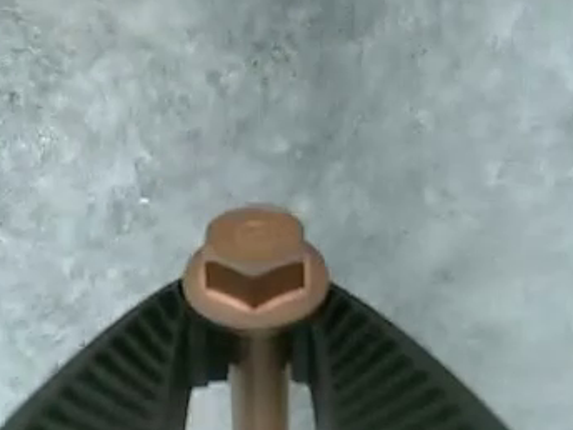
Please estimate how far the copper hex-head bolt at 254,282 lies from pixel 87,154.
Around 0.161 meters.
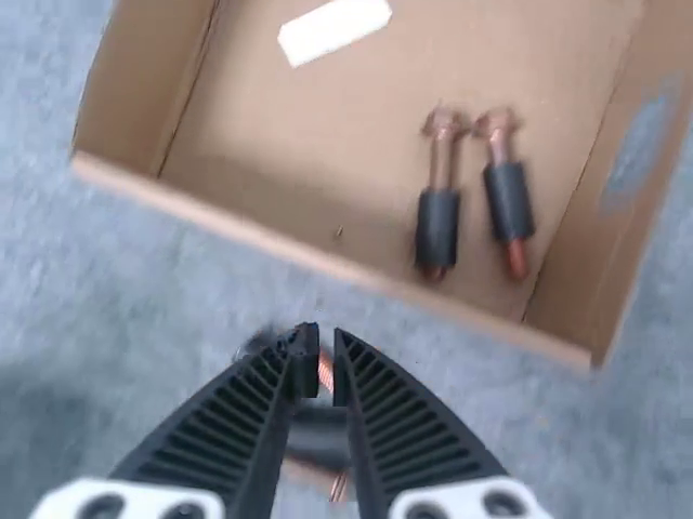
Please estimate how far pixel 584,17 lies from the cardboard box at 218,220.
Around 0.198 meters.
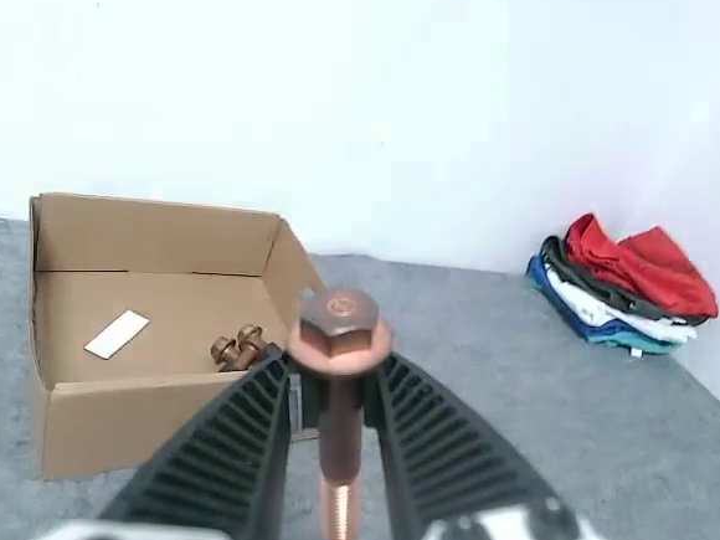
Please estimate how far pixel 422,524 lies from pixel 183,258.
Around 0.424 meters.
